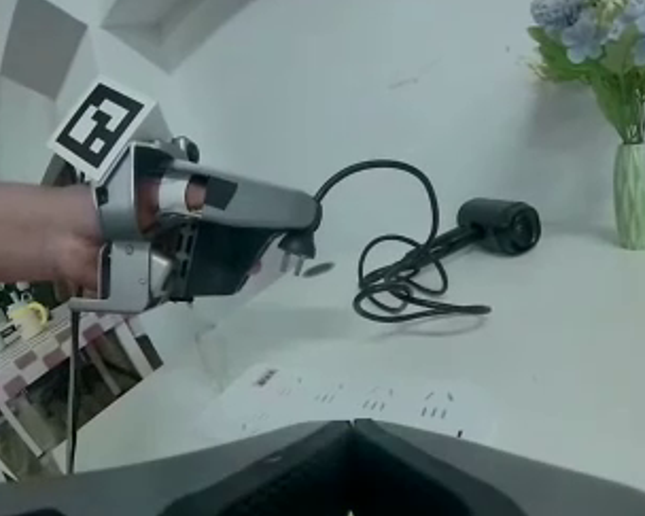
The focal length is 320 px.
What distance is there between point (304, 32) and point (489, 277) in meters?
0.559

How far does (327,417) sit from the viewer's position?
0.211 metres

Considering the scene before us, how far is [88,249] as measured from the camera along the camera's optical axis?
20.2cm

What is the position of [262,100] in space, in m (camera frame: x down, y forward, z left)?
(-0.345, 0.670, 0.138)

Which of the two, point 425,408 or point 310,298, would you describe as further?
point 310,298

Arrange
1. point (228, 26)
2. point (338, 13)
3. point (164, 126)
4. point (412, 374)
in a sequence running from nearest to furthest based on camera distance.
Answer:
point (164, 126), point (412, 374), point (338, 13), point (228, 26)

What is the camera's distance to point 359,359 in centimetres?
31.2

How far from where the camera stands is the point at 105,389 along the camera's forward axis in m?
2.200

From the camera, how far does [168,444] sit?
0.916 ft

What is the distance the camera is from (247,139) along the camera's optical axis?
733 mm

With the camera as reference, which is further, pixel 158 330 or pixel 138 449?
pixel 158 330

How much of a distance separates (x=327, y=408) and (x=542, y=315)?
0.714 feet

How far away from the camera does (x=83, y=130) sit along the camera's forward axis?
18.7 cm

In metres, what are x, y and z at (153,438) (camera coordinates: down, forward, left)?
(0.186, 0.295, 0.180)

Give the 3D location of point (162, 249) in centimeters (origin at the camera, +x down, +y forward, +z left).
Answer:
(-0.6, 22.6, 11.8)

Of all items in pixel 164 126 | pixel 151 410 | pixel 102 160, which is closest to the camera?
pixel 102 160

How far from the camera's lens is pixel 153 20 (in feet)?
2.371

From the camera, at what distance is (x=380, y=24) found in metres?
0.479

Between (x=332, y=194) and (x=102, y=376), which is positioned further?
(x=102, y=376)

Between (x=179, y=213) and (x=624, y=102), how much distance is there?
0.450 meters

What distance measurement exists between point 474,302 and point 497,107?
0.323 m

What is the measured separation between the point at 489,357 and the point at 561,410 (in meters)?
0.080

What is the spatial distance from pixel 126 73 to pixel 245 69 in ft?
1.103
